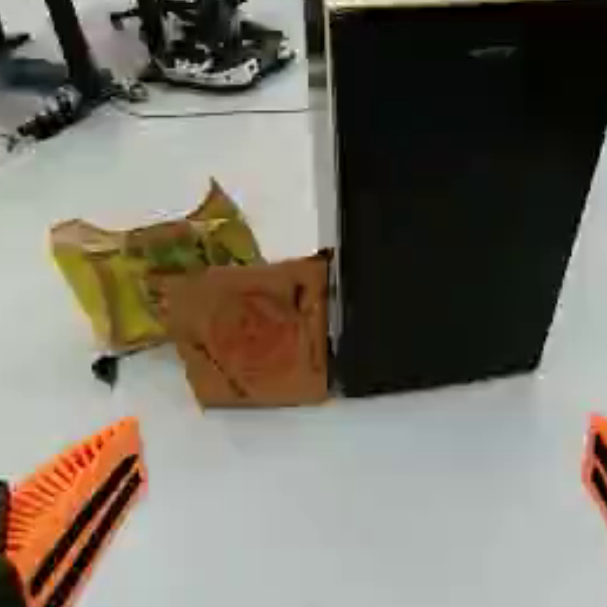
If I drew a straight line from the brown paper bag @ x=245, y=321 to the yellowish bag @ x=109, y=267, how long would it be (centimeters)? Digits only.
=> 40.6
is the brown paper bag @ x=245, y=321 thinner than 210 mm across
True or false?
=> false
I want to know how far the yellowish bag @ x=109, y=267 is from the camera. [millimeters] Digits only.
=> 1312
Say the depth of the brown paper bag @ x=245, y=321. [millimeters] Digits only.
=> 1150
